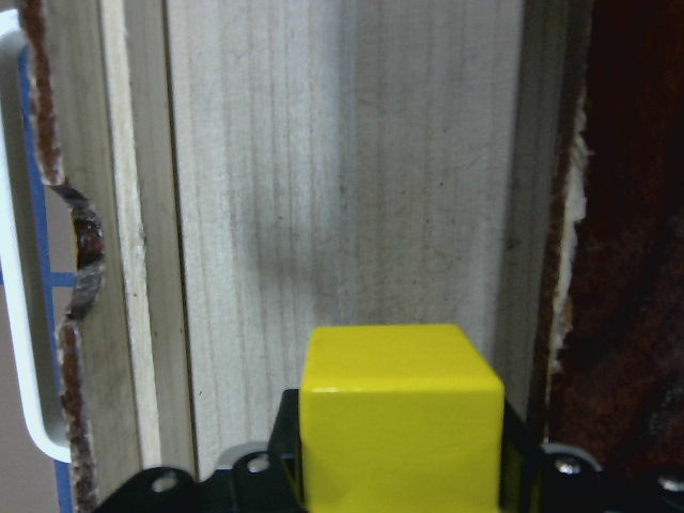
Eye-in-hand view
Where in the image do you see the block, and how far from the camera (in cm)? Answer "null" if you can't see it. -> (400, 418), 11.6 cm
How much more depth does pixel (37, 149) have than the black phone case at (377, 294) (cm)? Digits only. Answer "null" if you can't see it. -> null
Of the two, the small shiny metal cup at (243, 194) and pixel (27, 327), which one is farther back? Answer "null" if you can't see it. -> null
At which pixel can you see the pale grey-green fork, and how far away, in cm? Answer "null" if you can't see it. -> null
